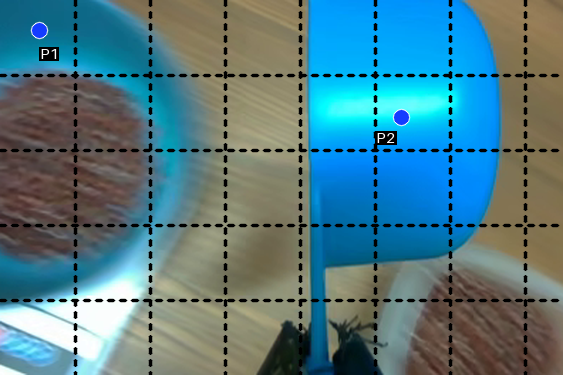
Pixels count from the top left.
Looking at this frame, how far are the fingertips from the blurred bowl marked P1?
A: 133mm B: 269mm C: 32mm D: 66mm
B
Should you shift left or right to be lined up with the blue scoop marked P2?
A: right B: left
A
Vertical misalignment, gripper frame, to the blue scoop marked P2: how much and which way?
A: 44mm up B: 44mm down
A
